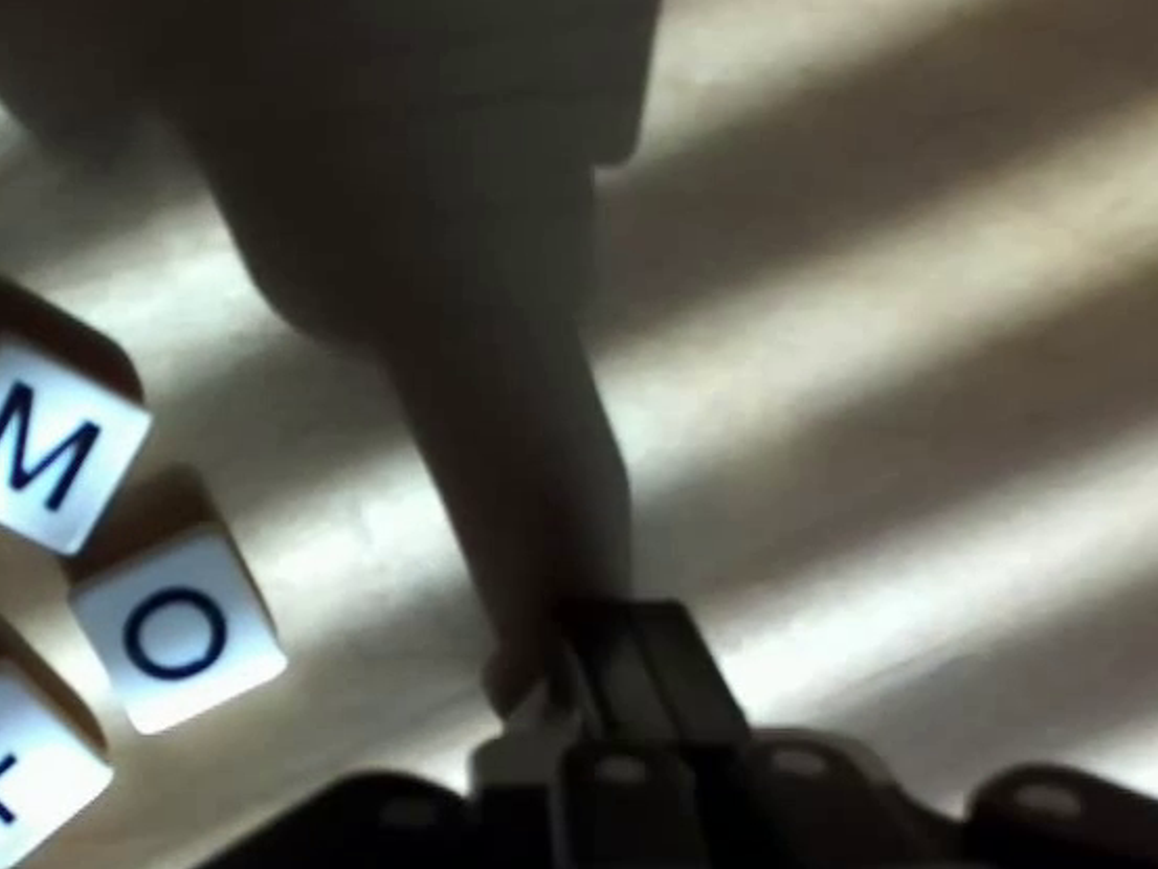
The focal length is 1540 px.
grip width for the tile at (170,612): 1.9 centimeters
